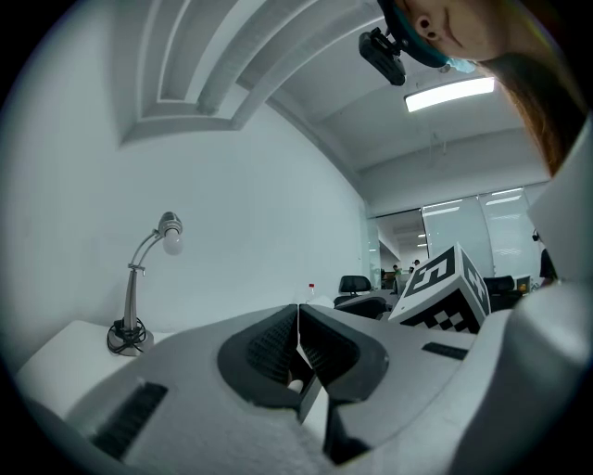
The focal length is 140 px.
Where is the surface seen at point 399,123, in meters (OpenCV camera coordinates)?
(1.681, -1.855, 1.611)

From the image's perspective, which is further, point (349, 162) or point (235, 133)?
point (349, 162)

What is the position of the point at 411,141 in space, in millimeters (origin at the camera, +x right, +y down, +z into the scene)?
(2104, -1753, 1843)

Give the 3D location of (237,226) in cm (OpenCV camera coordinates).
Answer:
(-29.5, -4.9, 66.0)

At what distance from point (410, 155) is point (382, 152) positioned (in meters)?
0.635

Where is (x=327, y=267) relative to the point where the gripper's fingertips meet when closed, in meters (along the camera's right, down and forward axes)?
(0.255, 0.216, 1.077)

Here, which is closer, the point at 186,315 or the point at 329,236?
the point at 186,315

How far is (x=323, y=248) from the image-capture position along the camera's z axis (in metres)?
1.181

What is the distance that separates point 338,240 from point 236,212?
41.29 inches

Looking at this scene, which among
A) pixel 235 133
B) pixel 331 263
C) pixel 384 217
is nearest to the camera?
pixel 235 133

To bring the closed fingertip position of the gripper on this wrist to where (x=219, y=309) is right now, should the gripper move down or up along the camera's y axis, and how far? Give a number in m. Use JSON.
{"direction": "down", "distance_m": 0.270}

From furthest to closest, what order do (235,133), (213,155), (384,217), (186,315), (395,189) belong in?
(384,217)
(395,189)
(235,133)
(213,155)
(186,315)

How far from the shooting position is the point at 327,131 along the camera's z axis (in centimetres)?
196.8

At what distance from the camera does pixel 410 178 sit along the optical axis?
2117 millimetres

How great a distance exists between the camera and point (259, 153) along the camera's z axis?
0.817 m

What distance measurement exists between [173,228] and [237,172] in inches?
21.61

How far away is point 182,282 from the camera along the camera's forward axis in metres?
0.453

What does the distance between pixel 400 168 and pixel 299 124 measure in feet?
7.134

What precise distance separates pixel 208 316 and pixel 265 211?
605 mm

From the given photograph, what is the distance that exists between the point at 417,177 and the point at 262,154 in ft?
9.261

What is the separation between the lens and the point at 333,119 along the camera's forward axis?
1.787 metres

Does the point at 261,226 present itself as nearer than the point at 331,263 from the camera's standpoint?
Yes

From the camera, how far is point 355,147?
2.271 metres

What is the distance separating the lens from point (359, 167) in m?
2.714

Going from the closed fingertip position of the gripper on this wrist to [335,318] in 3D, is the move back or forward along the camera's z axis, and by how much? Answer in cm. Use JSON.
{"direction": "back", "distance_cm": 3.4}

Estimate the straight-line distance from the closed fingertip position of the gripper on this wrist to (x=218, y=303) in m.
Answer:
0.609

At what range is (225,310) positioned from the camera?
0.554 metres
